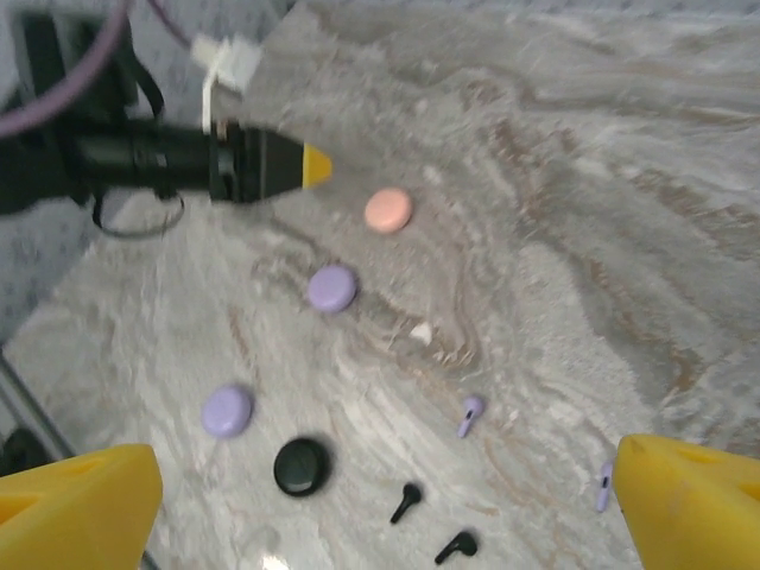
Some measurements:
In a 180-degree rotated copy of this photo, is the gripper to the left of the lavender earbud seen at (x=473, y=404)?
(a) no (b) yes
(a)
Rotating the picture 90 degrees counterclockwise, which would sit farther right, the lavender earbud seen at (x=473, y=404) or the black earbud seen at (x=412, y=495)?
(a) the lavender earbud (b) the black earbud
(b)
